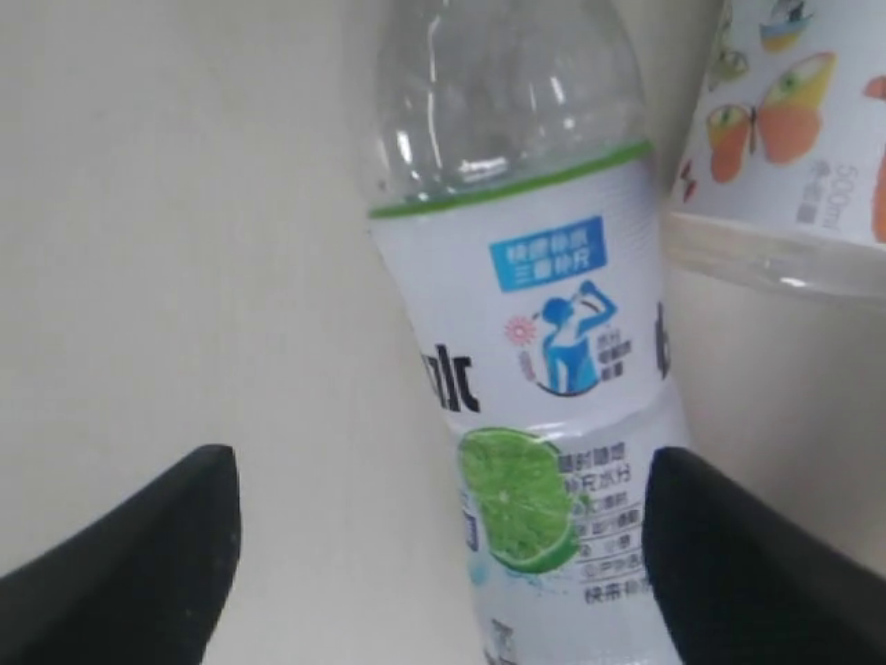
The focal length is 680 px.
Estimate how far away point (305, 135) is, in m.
0.20
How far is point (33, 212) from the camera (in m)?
0.19
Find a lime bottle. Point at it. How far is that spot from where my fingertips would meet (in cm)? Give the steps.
Where the fingertips would meet: pixel (448, 498), depth ≈ 12.0 cm
Lime bottle: pixel (505, 162), depth ≈ 20.4 cm
Ahead = object depth − fingertip depth = 20.4 − 12.0 = 8.4 cm
Right of the fingertips ≈ 1.8 cm
Down from the fingertips ≈ -7.7 cm
Straight-line distance = √(ahead² + right² + down²) = √(8.4² + 1.8² + (-7.7)²) = 11.5 cm
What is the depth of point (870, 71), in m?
0.15
